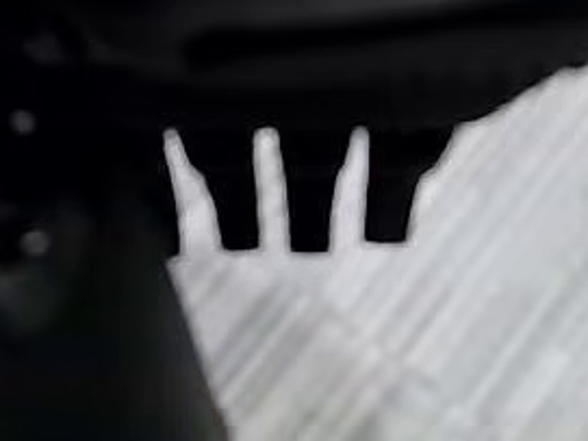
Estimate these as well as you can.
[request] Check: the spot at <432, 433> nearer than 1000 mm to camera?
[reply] Yes.
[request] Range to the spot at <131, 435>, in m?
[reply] 0.08
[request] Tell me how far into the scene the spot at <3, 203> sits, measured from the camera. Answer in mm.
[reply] 63
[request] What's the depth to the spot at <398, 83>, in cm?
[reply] 6
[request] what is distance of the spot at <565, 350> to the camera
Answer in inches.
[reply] 24
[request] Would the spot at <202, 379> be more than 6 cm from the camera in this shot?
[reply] Yes.
